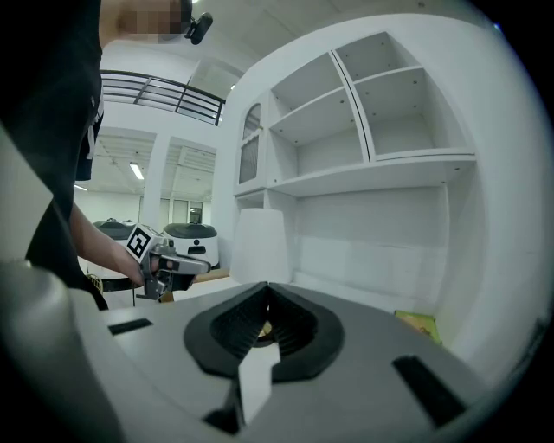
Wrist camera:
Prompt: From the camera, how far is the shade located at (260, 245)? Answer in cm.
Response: 28.4

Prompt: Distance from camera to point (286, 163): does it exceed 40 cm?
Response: Yep

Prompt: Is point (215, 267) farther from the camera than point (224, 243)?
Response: Nope

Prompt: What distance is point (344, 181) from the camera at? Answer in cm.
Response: 41.1

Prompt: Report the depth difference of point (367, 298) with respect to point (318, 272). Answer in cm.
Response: -20.3

